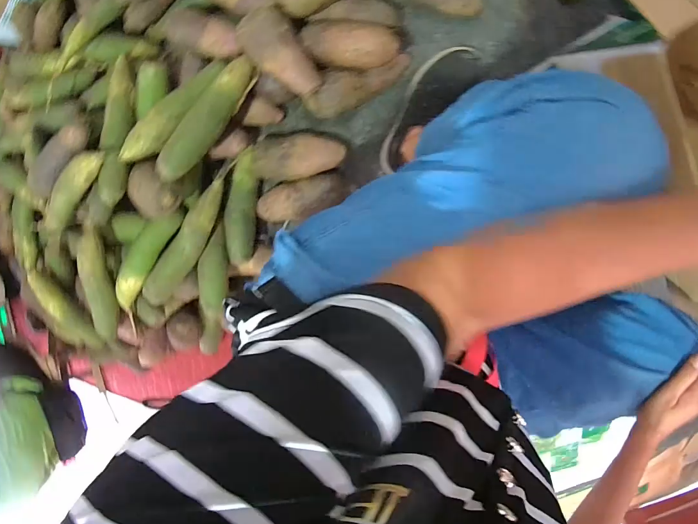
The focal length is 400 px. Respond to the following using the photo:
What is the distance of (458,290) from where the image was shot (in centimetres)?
21.3

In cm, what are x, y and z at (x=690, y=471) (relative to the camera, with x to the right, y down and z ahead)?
(136.9, 89.0, 98.3)

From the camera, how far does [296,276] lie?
0.365 m

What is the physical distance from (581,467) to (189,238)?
1.192m

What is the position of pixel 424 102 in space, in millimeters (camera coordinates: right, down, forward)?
(117, -256, 587)

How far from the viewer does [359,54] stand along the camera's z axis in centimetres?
47.6

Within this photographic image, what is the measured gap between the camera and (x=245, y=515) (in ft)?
0.384

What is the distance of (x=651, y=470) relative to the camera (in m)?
1.004

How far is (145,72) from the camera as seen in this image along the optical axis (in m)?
0.503

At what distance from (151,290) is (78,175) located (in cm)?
22.8

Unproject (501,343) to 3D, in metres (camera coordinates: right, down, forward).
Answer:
(0.177, 0.096, 0.431)

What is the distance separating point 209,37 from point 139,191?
0.854 feet

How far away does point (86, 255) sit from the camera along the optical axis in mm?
570

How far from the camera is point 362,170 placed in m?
0.661

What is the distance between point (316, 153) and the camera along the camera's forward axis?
615 millimetres
